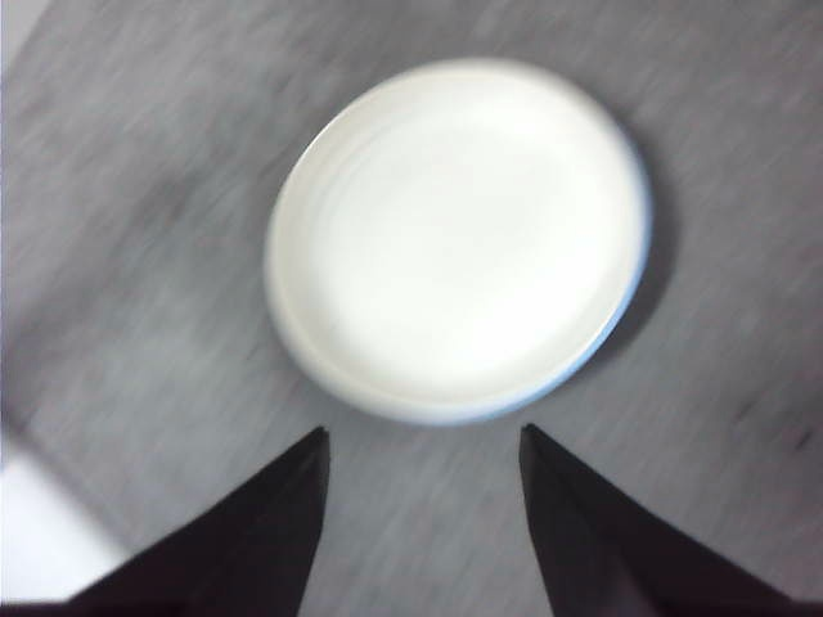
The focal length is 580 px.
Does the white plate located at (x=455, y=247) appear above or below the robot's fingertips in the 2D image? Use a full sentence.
In the 2D image, the white plate located at (x=455, y=247) is above the robot's fingertips.

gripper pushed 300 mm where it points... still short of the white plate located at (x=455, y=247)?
Nope.

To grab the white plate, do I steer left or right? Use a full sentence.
The side of the gripper that the white plate is on is the right.

